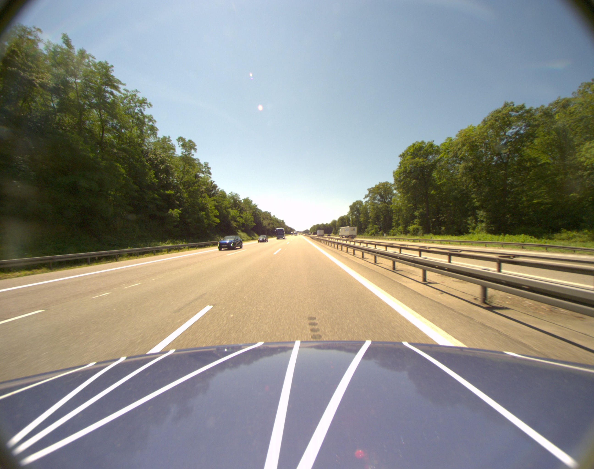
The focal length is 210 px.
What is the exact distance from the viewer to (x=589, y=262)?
1219cm

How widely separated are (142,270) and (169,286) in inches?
201

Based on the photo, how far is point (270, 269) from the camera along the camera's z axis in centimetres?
973

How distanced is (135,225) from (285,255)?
20466mm

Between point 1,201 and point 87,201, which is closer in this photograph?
point 1,201

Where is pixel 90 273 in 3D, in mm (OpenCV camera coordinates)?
(-10515, 1839, 10585)

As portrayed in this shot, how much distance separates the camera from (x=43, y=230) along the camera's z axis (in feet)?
50.2

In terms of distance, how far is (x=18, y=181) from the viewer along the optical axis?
555 inches

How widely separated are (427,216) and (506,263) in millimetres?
58340

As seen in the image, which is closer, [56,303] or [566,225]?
[56,303]

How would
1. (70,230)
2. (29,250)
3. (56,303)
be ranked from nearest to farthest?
(56,303)
(29,250)
(70,230)

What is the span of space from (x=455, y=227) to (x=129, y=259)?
5899cm

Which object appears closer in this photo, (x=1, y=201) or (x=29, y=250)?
(x=29, y=250)

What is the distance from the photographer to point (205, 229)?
1616 inches

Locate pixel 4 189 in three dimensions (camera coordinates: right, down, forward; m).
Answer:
(-19.91, -3.21, 14.16)

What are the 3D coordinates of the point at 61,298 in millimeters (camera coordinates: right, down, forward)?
(-6968, 1807, 6149)

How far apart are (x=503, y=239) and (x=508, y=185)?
49.5 ft

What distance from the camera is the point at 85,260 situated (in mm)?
14533

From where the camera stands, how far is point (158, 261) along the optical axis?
48.3 ft

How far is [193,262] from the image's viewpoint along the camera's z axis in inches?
523

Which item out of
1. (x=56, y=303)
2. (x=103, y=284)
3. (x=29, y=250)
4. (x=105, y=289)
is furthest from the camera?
(x=29, y=250)

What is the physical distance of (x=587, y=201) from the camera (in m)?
29.0

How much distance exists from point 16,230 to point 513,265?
25.6 meters
